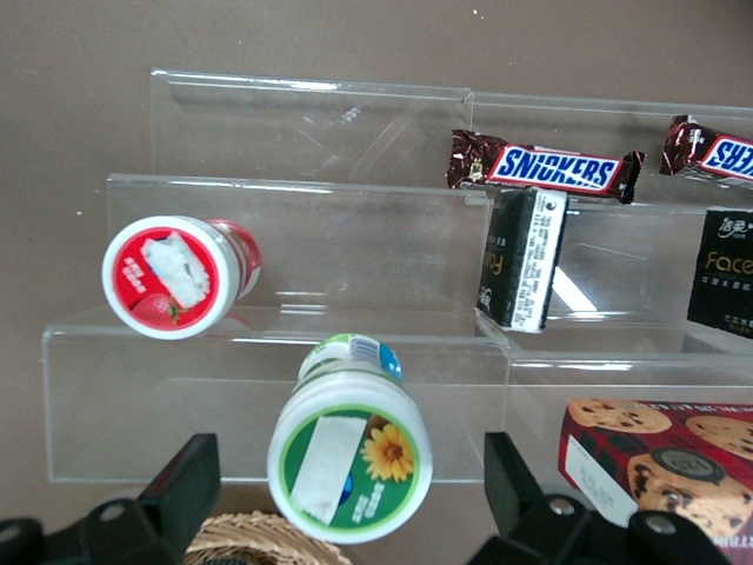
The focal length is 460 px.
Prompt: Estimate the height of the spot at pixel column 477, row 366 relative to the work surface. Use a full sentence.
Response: Measured up from the work surface, the spot at pixel column 477, row 366 is at 0.142 metres.

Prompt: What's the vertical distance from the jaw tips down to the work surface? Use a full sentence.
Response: The fingertips are 0.222 metres off the work surface.

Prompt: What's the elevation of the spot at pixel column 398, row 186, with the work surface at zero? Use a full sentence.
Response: Relative to the work surface, the height of the spot at pixel column 398, row 186 is 0.000 metres.

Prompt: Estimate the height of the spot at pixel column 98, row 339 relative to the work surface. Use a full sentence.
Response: The spot at pixel column 98, row 339 is 0.144 metres above the work surface.

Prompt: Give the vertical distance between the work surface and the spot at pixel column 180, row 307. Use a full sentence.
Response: The spot at pixel column 180, row 307 is 0.171 metres above the work surface.

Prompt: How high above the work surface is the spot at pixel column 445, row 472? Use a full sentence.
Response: Relative to the work surface, the height of the spot at pixel column 445, row 472 is 0.144 metres.

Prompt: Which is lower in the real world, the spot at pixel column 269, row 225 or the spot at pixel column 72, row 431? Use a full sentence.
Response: The one that's lower is the spot at pixel column 269, row 225.

